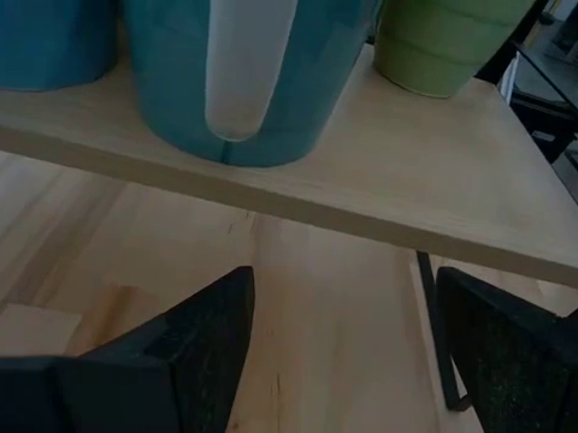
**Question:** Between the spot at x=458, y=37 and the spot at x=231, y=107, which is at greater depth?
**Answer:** The spot at x=458, y=37

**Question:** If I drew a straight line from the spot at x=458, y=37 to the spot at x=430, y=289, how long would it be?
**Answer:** 20.2 centimetres

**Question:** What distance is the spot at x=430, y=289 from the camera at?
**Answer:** 32.9 centimetres

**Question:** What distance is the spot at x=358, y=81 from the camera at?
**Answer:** 23.9 centimetres

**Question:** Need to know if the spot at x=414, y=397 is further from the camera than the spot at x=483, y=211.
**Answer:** Yes

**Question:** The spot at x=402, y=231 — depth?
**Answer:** 14.9 centimetres

